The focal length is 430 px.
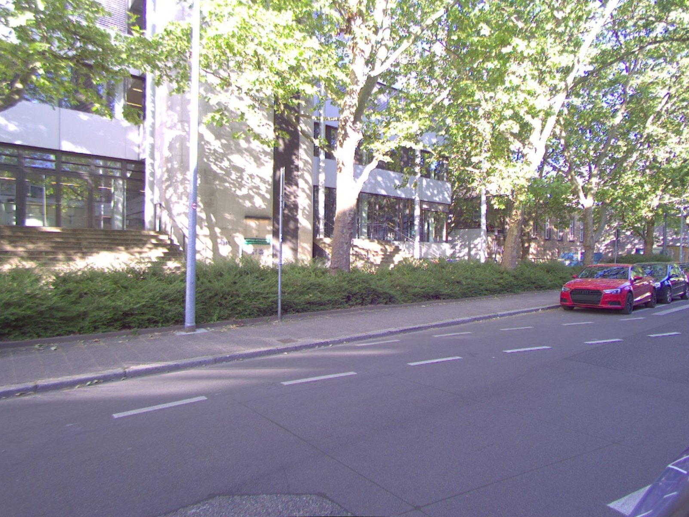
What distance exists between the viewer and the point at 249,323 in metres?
8.77

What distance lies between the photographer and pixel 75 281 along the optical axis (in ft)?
26.1

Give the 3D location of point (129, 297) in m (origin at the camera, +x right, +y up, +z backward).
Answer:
(-4.00, -0.69, -7.92)

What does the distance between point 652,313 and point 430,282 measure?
589 cm

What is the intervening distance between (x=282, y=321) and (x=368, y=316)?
2.10 metres

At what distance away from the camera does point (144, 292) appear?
8220 millimetres

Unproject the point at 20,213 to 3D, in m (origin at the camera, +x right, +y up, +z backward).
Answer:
(-12.89, 1.74, -16.83)

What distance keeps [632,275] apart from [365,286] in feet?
26.5

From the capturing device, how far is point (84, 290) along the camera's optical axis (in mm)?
7679

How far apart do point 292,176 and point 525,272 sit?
34.7 feet

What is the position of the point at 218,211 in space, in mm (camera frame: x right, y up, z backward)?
(-5007, 1805, -16882)

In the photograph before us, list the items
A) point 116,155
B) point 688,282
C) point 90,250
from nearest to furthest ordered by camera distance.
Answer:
point 90,250
point 688,282
point 116,155

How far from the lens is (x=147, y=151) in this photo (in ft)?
52.6

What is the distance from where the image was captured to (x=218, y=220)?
55.4 feet

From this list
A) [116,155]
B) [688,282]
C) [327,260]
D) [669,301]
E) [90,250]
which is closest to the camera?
[327,260]

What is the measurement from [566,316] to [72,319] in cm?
1110

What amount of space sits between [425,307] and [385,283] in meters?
1.30

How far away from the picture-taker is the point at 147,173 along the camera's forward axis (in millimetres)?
16042

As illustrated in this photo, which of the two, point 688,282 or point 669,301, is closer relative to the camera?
point 669,301

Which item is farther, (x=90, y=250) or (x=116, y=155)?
(x=116, y=155)

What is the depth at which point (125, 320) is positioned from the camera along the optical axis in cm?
753

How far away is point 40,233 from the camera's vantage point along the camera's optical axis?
13492 millimetres

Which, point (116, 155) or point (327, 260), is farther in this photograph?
point (116, 155)
